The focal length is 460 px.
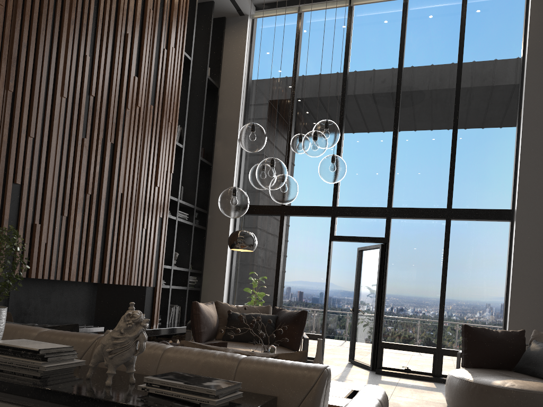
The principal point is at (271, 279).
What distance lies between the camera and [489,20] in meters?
6.86

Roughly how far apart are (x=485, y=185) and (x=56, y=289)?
5.93m

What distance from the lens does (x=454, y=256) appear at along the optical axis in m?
6.83

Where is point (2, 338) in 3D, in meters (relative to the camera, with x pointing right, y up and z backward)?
(-1.20, -0.27, -2.08)

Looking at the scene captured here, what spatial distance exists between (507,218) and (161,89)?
505 centimetres

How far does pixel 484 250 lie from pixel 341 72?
3.64m

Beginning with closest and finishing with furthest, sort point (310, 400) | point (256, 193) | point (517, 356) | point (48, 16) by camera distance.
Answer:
point (310, 400)
point (48, 16)
point (517, 356)
point (256, 193)

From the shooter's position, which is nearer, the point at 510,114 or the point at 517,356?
the point at 517,356

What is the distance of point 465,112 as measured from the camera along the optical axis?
6.90m

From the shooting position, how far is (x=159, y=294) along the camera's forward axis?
6430 mm

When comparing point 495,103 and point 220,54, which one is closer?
point 495,103

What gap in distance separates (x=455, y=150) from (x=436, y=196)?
27.8 inches

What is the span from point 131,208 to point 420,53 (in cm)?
500

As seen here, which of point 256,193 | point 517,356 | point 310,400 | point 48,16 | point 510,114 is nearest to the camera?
point 310,400

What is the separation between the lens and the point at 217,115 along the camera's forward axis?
7.99 metres

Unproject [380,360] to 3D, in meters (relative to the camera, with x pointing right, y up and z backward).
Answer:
(1.65, -1.24, -7.04)

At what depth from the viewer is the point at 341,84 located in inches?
298

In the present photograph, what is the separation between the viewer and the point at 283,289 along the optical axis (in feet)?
25.2

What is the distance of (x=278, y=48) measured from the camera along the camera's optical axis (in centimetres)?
797

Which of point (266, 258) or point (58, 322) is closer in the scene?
point (58, 322)

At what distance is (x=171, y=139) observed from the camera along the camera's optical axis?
21.1 feet

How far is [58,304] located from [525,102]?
6623mm

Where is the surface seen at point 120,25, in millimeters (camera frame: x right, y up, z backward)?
(-1718, 2876, -5267)
